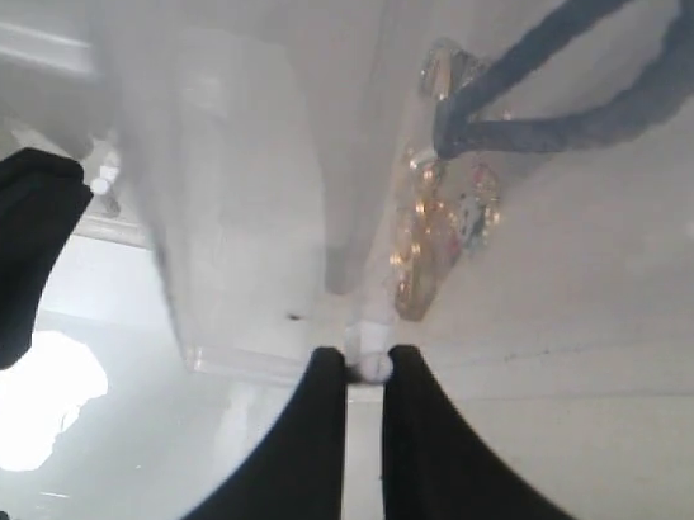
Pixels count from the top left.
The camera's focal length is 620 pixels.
the spot at pixel [288, 501] or the spot at pixel [659, 497] nearer to camera
Answer in a sentence.
Pretty sure it's the spot at pixel [288, 501].
What's the camera depth reading for the spot at pixel [267, 461]? Round it. Tell me briefly.
Depth: 3 inches.
Depth to the spot at pixel [28, 206], please. Round it. Tell me briefly.
Roughly 8 inches from the viewpoint.
Find the distance between the spot at pixel [693, 502] and the camera. Round it. Tell me briefly.
Approximately 7 inches.
If I'm looking through this camera, how far away is the spot at pixel [670, 443]? Round it. Answer in a sentence.
The spot at pixel [670, 443] sits about 8 inches away.
